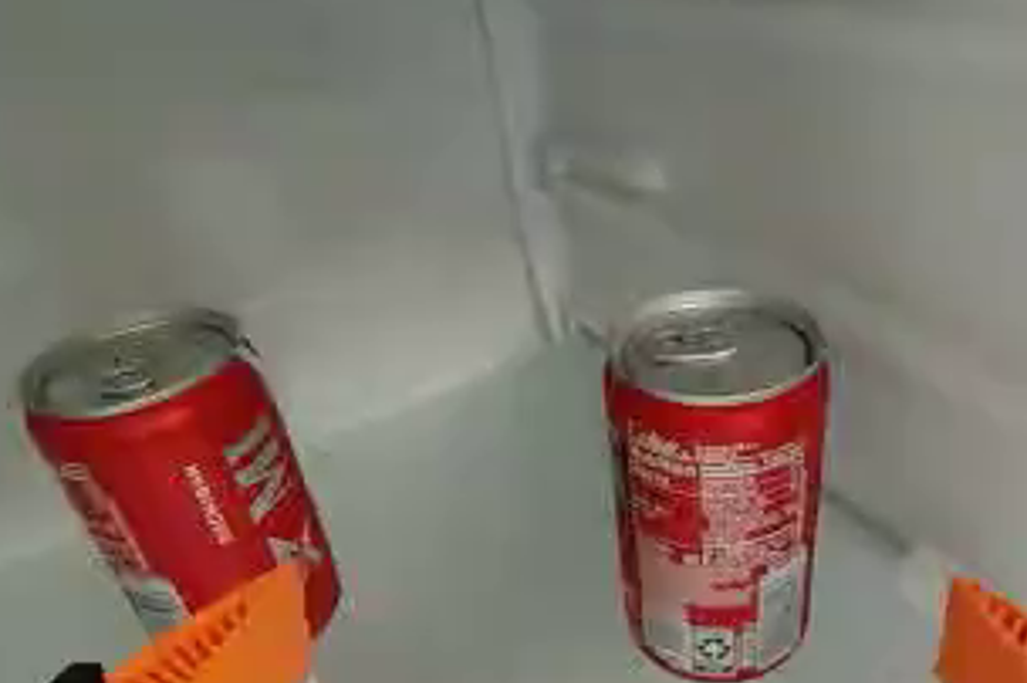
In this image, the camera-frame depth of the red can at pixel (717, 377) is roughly 189 mm.
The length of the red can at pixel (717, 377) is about 110 mm.
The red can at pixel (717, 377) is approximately 50 mm in width.
